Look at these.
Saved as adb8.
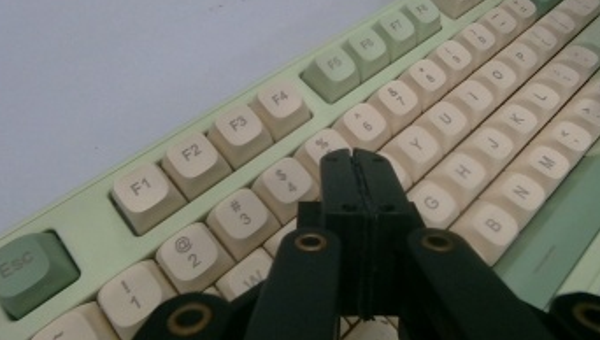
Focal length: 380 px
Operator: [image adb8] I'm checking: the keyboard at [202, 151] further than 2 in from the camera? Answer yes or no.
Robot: Yes.
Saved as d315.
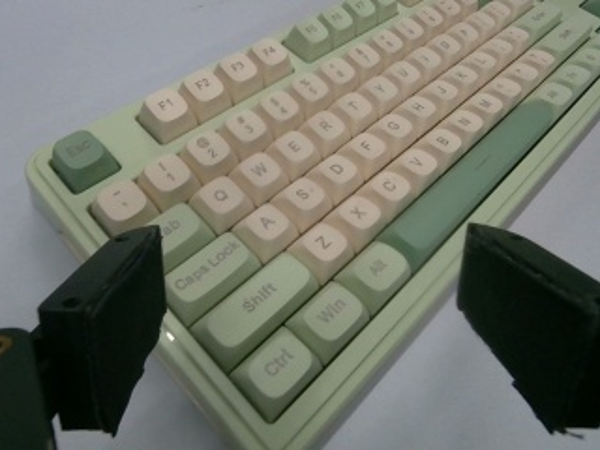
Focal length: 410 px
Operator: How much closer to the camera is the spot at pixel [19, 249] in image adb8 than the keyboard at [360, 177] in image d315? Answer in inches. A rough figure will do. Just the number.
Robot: 2
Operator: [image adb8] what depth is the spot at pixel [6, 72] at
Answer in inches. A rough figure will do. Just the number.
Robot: 8
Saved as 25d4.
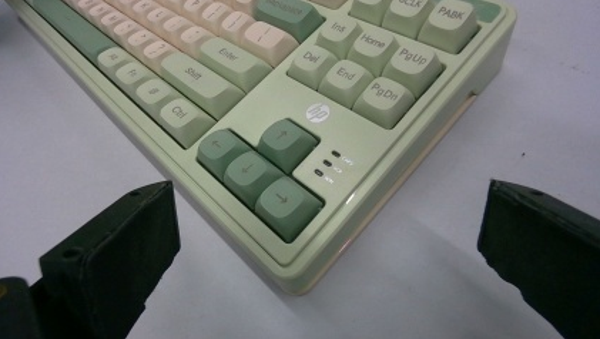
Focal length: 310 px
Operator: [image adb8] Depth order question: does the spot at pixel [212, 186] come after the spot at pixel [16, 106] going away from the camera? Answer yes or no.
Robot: No.
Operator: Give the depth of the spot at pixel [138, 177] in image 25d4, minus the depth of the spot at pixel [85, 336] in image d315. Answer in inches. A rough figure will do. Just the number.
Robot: 4
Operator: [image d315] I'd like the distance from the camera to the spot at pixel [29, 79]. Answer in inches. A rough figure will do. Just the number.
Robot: 8
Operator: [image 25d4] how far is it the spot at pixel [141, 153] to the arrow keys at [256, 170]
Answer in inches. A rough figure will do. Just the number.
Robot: 3
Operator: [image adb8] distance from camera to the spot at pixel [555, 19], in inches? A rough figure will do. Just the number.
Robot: 7
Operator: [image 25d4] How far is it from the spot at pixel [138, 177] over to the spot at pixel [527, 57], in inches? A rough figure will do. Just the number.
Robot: 8
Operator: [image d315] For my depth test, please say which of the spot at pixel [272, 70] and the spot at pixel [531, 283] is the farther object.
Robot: spot at pixel [272, 70]
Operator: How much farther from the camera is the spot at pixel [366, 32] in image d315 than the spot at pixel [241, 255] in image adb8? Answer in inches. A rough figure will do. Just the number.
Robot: 4
